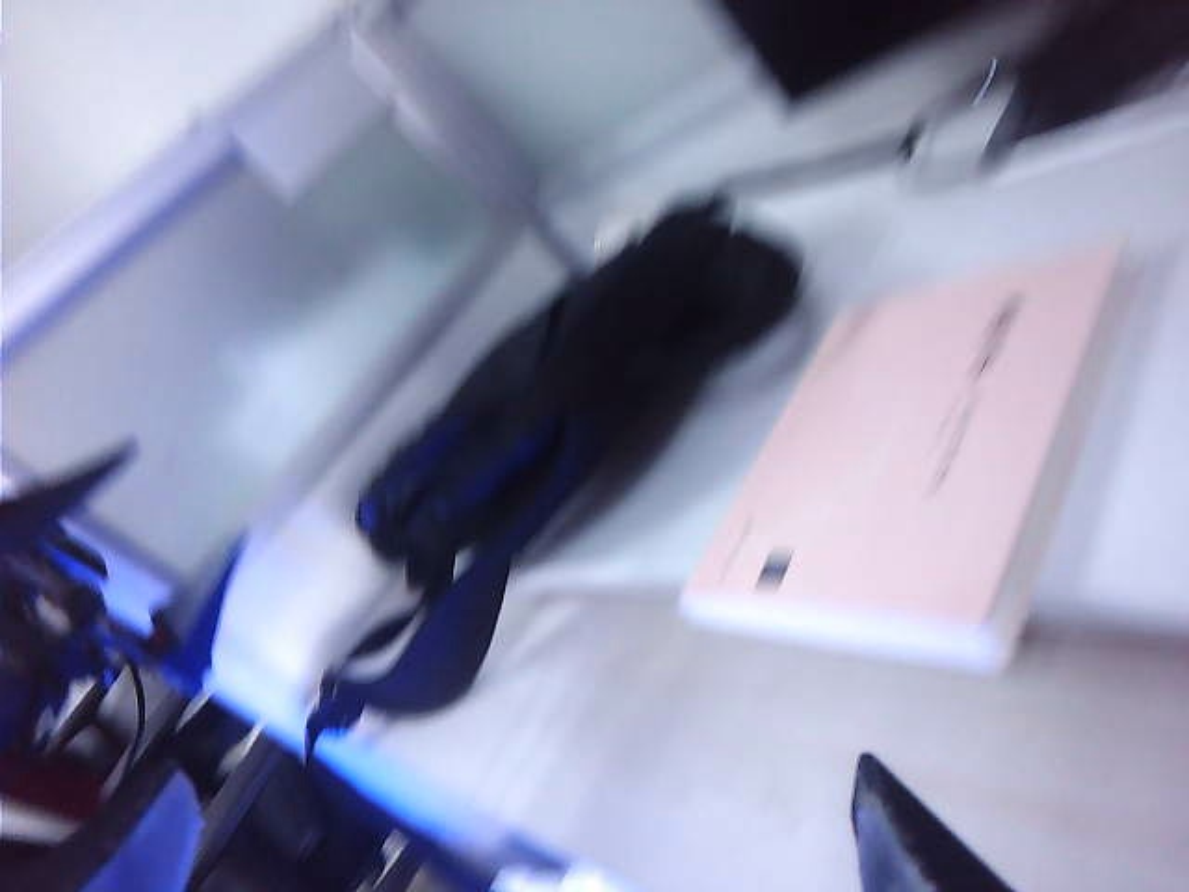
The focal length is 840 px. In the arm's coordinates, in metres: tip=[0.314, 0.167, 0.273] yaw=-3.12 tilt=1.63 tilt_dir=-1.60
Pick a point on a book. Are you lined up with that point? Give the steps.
Book: pixel (920, 456)
Going straight down, the gripper lands: below the image
Gap right in the image: about 0.050 m
Gap up in the image: about 0.269 m
Image right, in the arm's axes = (cos(yaw), sin(yaw)) = (cos(-3.12), sin(-3.12)) = (-1.000, -0.022)
Image up, in the arm's axes = (-sin(yaw), cos(yaw)) = (0.022, -1.000)
Move = gap right * image right + gap up * image up = 0.050 * (-1.000, -0.022) + 0.269 * (0.022, -1.000) = (-0.044, -0.270) m
Target = tip + move = (0.314, 0.167) + (-0.044, -0.270) = (0.270, -0.103) m
Length of the move = sqrt((-0.044)^2 + (-0.270)^2) = 0.274 m
Lined up (within 0.02 m)? 0.274 >= 0.02, so no
